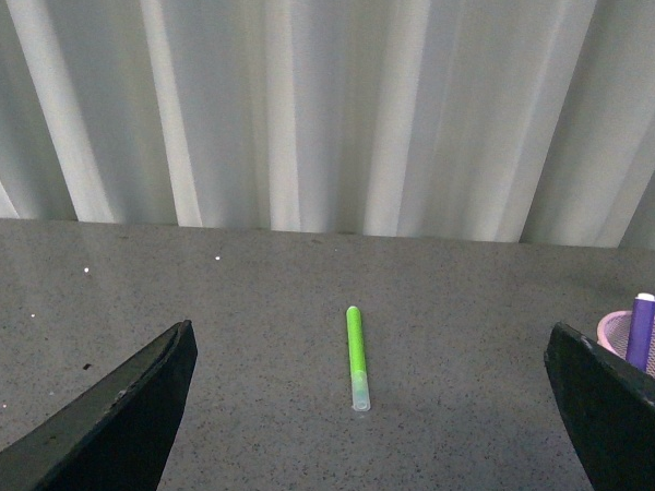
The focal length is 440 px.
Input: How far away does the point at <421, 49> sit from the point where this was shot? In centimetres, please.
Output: About 51.9 centimetres from the camera.
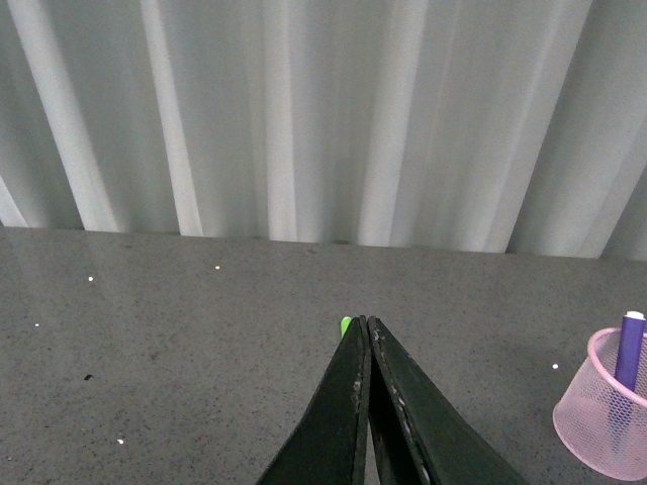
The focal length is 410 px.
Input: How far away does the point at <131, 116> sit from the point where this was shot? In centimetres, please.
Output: About 58.8 centimetres from the camera.
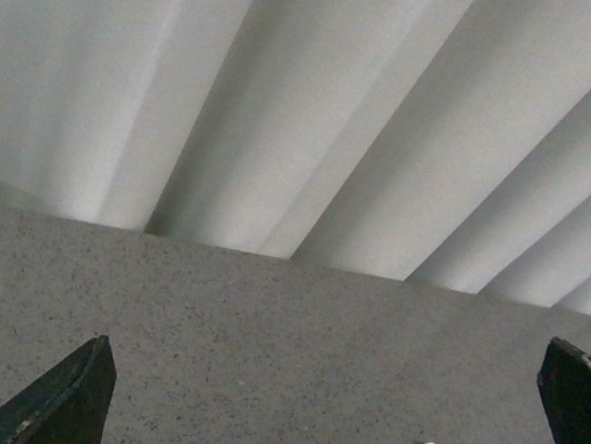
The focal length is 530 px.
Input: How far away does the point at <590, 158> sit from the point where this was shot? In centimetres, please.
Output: About 56.2 centimetres from the camera.
